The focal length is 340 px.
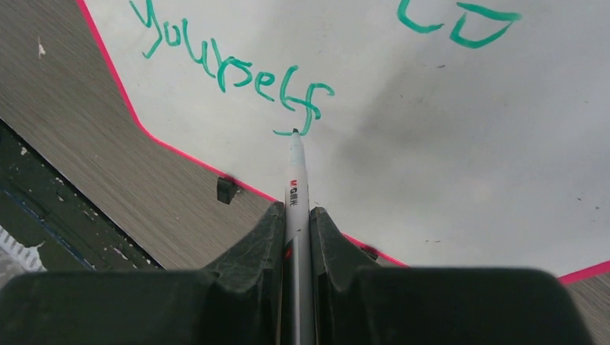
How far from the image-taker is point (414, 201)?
0.696 ft

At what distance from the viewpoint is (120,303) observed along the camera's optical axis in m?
0.033

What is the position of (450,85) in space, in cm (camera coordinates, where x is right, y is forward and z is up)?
(6.0, 13.9, 3.6)

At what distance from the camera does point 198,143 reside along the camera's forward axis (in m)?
0.291

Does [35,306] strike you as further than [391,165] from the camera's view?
No

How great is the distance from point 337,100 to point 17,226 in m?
0.443

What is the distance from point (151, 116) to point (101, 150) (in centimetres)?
12.2

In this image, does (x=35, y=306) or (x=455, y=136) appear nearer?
(x=35, y=306)

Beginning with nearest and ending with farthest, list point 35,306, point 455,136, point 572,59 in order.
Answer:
point 35,306 < point 572,59 < point 455,136

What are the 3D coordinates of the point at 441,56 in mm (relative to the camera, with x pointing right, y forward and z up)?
(53, 131, 45)

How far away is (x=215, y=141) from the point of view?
0.272 metres

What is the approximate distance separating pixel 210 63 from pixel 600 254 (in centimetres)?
23.6

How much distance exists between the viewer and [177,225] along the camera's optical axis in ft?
1.196

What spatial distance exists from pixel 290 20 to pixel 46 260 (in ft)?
1.417

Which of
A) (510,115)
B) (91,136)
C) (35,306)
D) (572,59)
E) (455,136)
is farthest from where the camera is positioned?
(91,136)

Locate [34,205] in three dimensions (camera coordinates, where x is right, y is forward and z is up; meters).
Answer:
(-0.321, 0.398, -0.039)

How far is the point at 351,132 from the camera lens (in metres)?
0.189

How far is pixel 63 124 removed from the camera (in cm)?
37.6

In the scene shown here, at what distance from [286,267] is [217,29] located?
131 millimetres

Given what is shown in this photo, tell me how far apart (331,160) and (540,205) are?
11.5cm

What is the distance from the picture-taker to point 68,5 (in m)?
0.353

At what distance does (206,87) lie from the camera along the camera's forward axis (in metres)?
0.221

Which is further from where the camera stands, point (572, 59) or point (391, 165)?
point (391, 165)
